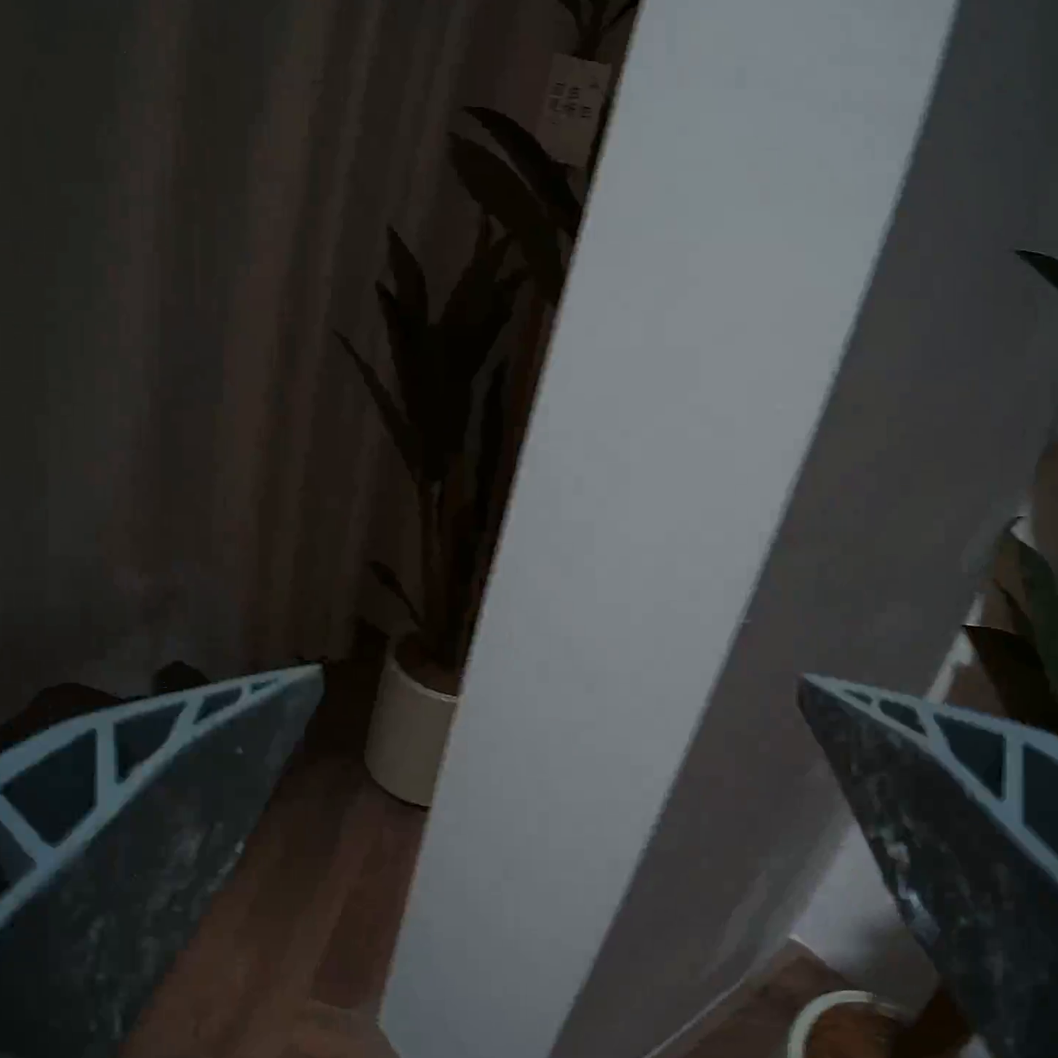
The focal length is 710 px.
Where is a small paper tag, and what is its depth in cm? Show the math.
Location: (575, 81)
Edges: (558, 160), (583, 60)
Span in the image = √((583 - 558)² + (160 - 60)²) = 103 px
Real span ≈ 12.7 cm
Depth = focal length · real span / span in the image = 710 · 12.7 / 103 = 87.5 cm
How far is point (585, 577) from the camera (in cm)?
47.7
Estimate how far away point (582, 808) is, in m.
0.485
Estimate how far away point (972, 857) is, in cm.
6.8
